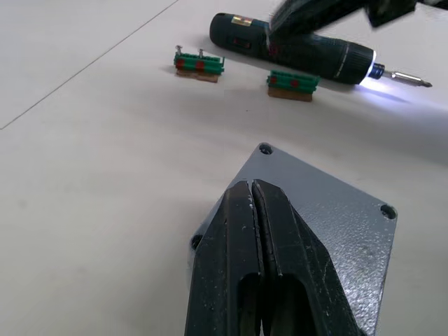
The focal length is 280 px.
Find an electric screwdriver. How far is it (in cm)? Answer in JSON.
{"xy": [341, 61], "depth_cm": 26.8}
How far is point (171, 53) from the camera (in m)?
0.284
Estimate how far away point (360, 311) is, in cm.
9.4
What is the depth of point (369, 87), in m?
0.292
